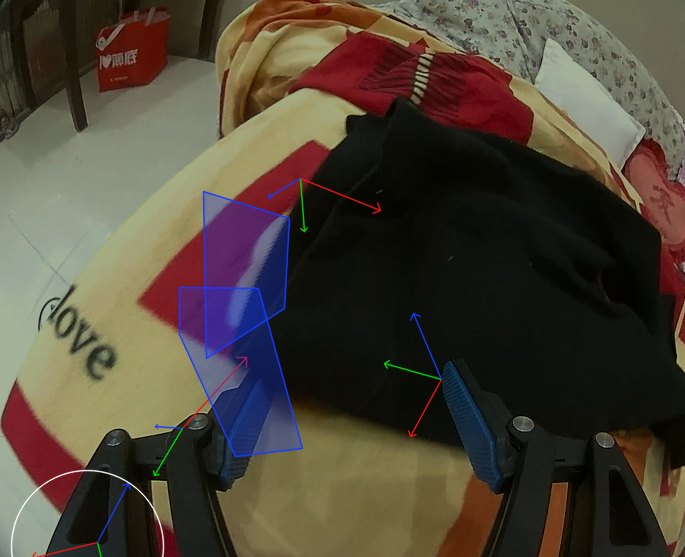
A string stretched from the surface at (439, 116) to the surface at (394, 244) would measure 17.9cm.
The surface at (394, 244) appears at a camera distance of 14.8cm.
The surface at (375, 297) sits 13.2cm from the camera.
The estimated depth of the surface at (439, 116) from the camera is 24.5cm.
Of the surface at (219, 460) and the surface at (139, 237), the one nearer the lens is the surface at (219, 460).
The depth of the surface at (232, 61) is 31.9cm.
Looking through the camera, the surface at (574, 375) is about 14.5cm away.
